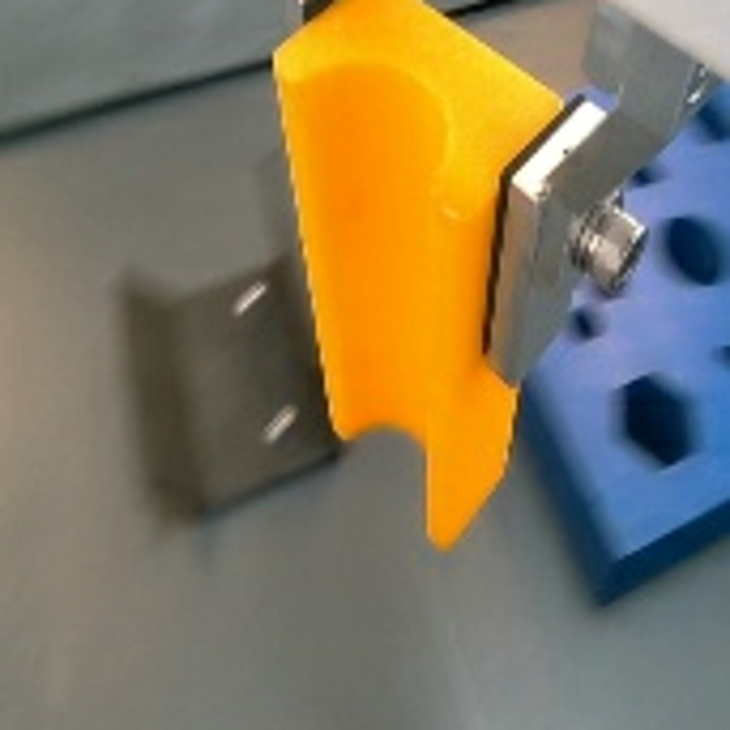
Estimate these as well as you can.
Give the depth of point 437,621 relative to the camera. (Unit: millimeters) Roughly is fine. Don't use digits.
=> three hundred thirty-nine millimetres
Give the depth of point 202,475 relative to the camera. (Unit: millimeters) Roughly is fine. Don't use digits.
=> three hundred seventy-two millimetres
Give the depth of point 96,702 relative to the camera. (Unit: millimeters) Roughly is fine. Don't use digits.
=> three hundred twenty-nine millimetres
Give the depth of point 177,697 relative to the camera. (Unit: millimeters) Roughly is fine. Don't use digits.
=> three hundred twenty-eight millimetres
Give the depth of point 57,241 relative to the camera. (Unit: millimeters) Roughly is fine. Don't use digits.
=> four hundred seventy millimetres
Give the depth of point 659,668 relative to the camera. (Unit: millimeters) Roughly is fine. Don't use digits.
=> three hundred twenty-two millimetres
